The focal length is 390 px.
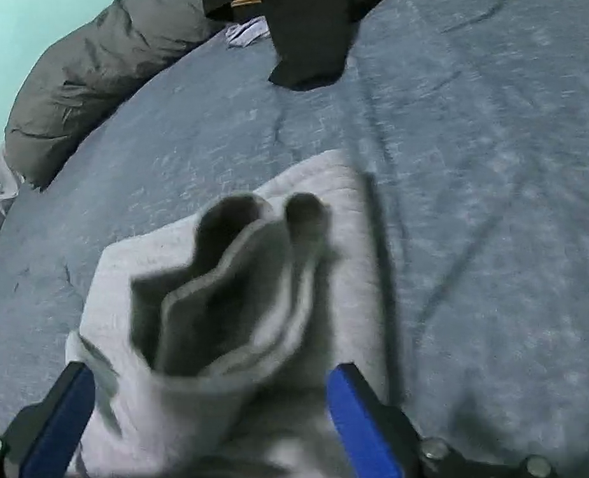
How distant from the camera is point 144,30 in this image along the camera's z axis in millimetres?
704

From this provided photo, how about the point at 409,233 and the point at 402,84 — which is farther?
the point at 402,84

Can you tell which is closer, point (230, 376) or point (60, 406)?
point (60, 406)

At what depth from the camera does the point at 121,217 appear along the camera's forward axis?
0.50 metres

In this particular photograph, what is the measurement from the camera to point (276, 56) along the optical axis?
1.711 feet

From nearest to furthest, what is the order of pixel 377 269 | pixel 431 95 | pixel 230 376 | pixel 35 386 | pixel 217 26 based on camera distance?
pixel 230 376 → pixel 377 269 → pixel 431 95 → pixel 35 386 → pixel 217 26

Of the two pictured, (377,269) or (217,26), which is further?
(217,26)

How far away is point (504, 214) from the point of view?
22.3 cm

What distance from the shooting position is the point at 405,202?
0.885 ft

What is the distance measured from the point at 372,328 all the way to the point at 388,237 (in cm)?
7.7

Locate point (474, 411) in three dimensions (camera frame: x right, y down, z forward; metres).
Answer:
(0.098, 0.085, 0.175)

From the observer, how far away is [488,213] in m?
0.23

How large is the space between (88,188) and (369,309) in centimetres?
62.5

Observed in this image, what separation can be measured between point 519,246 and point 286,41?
40.2cm

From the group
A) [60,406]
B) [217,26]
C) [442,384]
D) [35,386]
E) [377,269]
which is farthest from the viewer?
[217,26]

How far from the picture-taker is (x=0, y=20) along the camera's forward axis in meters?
0.87

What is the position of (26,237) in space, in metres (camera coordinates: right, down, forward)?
(-0.614, -0.013, 0.753)

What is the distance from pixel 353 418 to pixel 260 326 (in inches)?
3.62

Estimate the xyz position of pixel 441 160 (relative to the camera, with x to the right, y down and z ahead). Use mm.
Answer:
(110, -58, 272)

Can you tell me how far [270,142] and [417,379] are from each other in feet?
0.93

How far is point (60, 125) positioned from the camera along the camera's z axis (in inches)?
31.11

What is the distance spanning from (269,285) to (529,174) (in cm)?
18.7

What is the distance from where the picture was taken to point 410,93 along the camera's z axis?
0.33 metres
